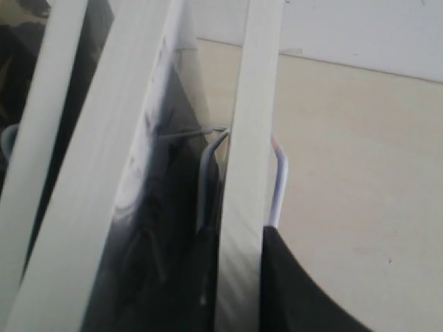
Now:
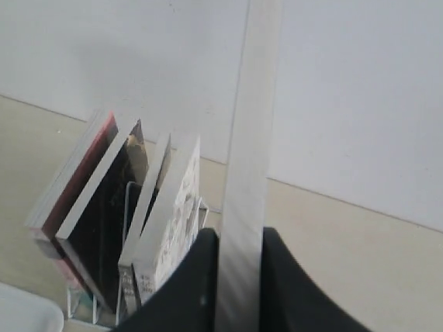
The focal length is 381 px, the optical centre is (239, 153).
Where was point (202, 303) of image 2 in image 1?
on the gripper
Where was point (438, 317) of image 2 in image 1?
out of view
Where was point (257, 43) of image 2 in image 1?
out of view
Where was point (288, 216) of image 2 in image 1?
[371, 124]
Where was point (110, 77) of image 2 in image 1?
out of view
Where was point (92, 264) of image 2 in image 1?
out of view
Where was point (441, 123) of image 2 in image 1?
out of view
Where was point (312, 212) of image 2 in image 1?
[411, 112]
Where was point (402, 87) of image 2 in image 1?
out of view
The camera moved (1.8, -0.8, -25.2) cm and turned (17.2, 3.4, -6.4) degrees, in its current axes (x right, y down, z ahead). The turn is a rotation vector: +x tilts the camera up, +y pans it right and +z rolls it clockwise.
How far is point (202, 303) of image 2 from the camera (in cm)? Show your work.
Match in image 1: it moves with the camera, so can't triangulate
Depth: about 7.7 cm
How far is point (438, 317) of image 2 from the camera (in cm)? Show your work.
Match in image 1: out of view, so can't triangulate
Depth: about 52.7 cm
